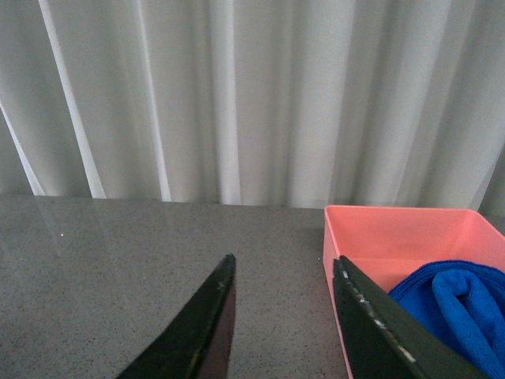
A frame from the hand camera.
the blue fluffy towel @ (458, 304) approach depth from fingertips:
0.183 metres
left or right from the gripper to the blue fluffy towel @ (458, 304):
right
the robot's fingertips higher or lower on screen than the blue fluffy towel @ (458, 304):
higher
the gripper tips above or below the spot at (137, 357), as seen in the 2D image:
above
